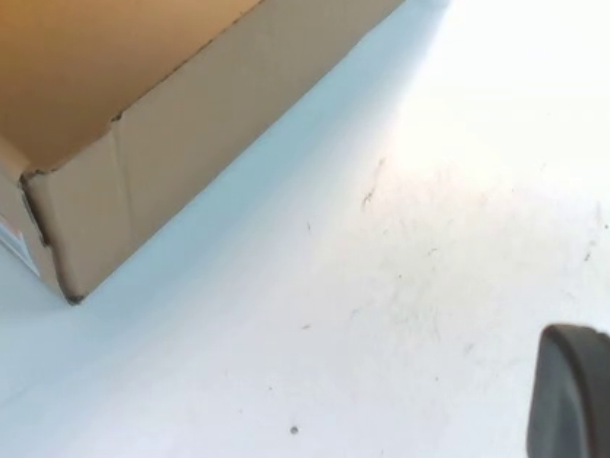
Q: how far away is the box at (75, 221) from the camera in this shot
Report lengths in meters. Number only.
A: 0.323
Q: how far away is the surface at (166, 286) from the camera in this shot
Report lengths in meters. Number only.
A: 0.407
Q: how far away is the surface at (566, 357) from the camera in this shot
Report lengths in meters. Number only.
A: 0.103
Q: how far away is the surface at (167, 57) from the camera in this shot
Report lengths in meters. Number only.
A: 0.454
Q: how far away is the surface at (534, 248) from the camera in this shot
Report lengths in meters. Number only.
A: 0.434
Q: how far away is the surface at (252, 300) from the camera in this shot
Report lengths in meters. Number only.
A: 0.409
